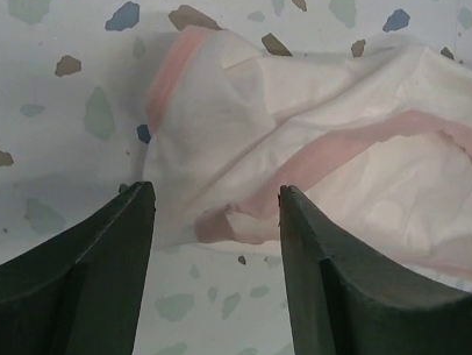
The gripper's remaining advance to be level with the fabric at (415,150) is 7.3 cm.
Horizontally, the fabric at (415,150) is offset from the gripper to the right.
